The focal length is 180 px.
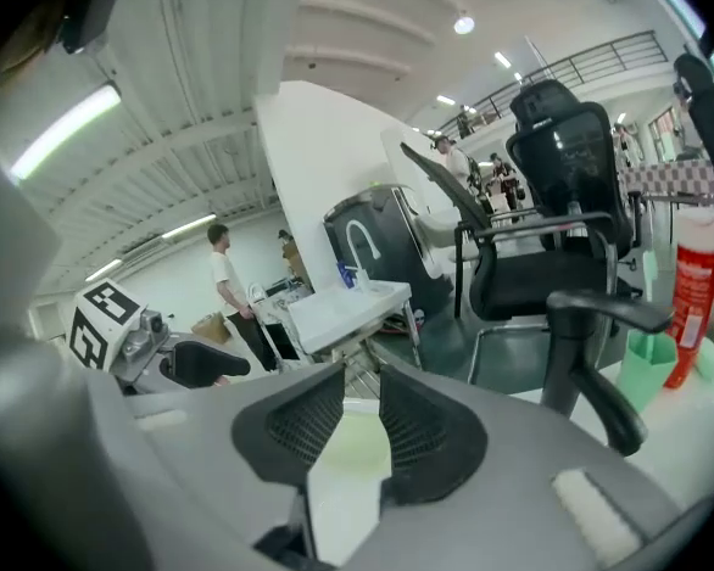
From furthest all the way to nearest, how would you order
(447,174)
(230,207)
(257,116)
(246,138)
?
(230,207) → (246,138) → (257,116) → (447,174)

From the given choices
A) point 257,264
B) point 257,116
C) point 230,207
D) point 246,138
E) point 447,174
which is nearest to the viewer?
point 447,174

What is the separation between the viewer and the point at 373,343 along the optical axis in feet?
4.420

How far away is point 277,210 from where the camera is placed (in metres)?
4.421

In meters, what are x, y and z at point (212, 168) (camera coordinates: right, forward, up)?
(-2.245, 2.087, 1.756)

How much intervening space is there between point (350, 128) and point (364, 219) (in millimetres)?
2170

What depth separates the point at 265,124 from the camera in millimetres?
1147

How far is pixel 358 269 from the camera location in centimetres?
91.6

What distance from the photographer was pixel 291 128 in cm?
127.0

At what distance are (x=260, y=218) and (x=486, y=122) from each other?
6759 mm

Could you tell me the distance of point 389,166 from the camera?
8.858 feet

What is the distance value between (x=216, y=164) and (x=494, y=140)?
6.331 m

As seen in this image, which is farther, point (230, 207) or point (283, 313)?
point (230, 207)

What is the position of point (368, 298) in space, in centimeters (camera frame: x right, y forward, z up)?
(5.1, 80.7, -6.0)

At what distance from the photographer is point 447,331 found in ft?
3.619

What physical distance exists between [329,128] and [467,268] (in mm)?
2528

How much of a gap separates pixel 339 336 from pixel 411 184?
76.16 inches

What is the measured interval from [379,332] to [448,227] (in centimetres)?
91.6

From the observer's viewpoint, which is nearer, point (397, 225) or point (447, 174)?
point (447, 174)

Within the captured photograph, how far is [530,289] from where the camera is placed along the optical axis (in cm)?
42.5

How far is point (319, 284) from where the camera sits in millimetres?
1558

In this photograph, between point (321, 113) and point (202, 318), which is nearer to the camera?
point (321, 113)

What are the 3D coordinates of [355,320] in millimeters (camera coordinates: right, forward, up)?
(-7, 659, -128)
